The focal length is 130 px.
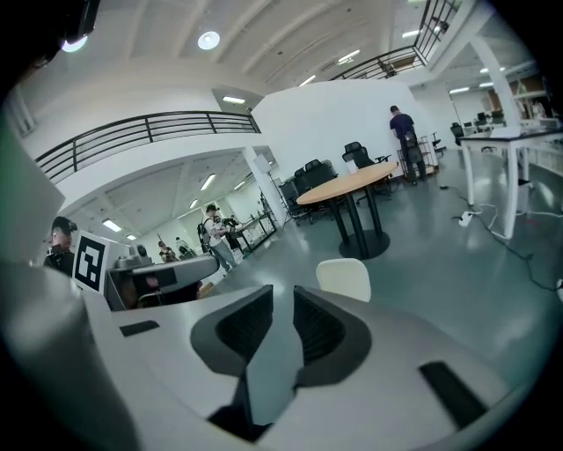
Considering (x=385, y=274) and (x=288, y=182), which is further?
(x=288, y=182)

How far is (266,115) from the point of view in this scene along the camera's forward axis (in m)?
3.252

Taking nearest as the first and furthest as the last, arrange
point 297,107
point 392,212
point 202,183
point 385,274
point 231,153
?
1. point 385,274
2. point 392,212
3. point 297,107
4. point 231,153
5. point 202,183

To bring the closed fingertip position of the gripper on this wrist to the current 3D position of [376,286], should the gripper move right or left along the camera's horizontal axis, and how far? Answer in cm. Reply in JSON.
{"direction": "right", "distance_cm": 71.1}

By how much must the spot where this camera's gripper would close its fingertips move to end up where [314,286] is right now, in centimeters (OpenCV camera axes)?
(30.5, 53.7, 106.2)

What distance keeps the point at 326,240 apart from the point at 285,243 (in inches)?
33.35

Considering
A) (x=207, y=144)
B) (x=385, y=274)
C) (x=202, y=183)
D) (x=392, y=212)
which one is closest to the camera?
(x=385, y=274)

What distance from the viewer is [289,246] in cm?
221.9

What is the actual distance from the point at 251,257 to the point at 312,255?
4.567 ft

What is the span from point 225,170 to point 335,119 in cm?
396.2

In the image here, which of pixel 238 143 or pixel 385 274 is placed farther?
pixel 238 143

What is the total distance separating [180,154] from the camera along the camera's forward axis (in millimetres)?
1942

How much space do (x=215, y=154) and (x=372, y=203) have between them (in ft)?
10.533

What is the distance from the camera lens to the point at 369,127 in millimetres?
2150

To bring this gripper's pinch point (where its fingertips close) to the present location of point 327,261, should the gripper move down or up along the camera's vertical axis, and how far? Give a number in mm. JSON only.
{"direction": "down", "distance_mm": 79}

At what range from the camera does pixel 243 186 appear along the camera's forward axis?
6202 mm

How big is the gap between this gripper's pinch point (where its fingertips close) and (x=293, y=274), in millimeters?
1488

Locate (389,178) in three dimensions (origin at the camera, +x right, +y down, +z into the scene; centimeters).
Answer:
(244.6, -105.3, 248.9)

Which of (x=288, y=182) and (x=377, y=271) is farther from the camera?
(x=288, y=182)

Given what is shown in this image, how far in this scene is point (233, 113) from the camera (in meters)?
3.101

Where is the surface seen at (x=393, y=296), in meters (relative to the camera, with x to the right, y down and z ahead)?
(0.747, 0.487, 0.675)

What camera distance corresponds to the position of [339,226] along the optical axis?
146.6cm

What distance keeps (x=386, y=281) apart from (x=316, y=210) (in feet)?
7.982

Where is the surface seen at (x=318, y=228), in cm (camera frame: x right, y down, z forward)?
(63.5, 7.8, 229.4)

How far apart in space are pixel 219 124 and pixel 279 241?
3406 mm

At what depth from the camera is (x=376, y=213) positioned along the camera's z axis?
4.045 feet

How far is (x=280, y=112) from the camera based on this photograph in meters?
2.992
